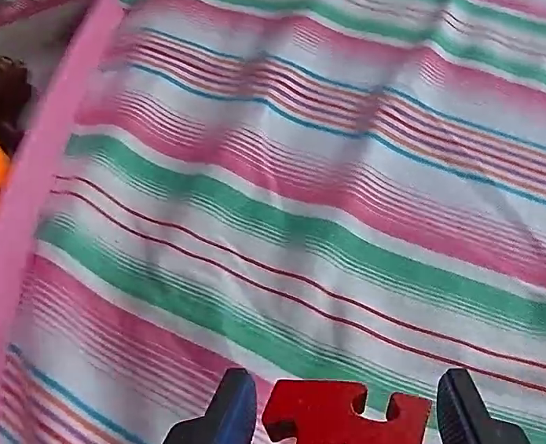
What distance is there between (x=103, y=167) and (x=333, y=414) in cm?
15.8

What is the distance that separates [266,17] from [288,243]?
0.509 ft

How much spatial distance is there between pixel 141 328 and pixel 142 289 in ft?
0.054

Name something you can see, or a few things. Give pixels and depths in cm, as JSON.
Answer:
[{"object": "box", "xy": [41, 189], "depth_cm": 19.8}]

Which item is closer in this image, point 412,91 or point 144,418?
point 144,418

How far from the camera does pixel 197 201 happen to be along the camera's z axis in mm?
201

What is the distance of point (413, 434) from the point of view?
97 millimetres

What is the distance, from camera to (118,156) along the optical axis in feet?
0.707

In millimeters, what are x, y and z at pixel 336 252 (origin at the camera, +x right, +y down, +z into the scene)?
(24, 11, 180)

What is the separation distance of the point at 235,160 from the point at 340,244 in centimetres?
6.2

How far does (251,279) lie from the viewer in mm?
178

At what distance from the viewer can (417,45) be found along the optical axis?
239 millimetres

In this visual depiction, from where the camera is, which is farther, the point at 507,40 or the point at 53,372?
the point at 507,40

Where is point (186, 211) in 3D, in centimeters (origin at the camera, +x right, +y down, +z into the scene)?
(-3.6, -0.4, 19.9)

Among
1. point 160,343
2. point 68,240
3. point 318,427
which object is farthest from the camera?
point 68,240

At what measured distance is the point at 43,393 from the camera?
0.517ft

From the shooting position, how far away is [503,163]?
19.2 cm

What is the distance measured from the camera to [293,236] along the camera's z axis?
186 millimetres
